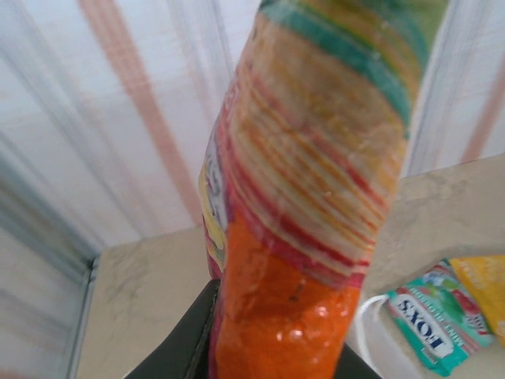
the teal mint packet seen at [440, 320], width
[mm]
I'd put it at 121 mm.
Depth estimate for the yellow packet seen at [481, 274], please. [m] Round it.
The yellow packet seen at [481, 274] sits about 0.48 m away.
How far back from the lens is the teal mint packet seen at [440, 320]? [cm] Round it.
The depth is 46 cm.
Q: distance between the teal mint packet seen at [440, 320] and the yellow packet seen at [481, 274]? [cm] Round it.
That's roughly 10 cm.
